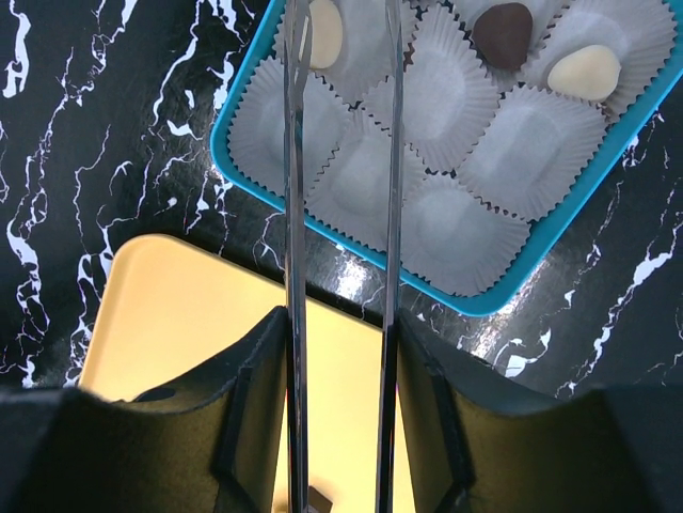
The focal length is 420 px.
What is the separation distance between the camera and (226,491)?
7.1 centimetres

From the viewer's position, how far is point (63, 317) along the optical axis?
31.4cm

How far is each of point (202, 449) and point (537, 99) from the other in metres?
0.24

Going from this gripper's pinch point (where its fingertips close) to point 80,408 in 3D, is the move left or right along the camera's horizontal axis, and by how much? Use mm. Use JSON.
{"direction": "left", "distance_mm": 23}

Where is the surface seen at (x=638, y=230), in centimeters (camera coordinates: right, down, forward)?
(19.1, -2.0, 26.9)

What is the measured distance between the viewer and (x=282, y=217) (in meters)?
0.28

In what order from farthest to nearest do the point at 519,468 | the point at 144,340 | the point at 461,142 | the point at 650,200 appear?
1. the point at 144,340
2. the point at 650,200
3. the point at 461,142
4. the point at 519,468

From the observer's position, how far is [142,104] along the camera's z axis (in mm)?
264

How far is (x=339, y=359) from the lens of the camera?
30.7cm

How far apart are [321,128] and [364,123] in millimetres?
24

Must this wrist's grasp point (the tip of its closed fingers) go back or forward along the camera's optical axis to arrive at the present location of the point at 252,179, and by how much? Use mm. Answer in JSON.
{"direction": "forward", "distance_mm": 80}

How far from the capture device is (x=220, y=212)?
0.28 meters

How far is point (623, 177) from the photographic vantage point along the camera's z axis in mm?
260

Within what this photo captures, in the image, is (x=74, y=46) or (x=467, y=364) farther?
(x=74, y=46)

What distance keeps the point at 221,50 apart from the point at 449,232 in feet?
0.60

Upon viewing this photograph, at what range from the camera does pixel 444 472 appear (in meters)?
0.07

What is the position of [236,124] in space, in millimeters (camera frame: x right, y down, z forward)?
(-60, -75, 228)

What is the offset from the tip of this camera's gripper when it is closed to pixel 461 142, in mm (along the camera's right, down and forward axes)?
(68, -87, 89)

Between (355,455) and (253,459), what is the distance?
272 millimetres

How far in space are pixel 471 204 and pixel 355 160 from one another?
78 mm

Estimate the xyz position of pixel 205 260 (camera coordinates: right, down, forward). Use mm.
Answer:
(-97, -1, 288)

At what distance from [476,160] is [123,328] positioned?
27.4cm

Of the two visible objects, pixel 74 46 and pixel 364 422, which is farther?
pixel 364 422

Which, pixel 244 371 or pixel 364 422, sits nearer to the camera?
pixel 244 371

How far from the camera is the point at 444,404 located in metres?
0.07

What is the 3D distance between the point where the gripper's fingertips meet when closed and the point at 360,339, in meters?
0.16

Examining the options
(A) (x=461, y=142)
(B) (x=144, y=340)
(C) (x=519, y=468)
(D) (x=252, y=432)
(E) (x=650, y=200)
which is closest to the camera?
(C) (x=519, y=468)
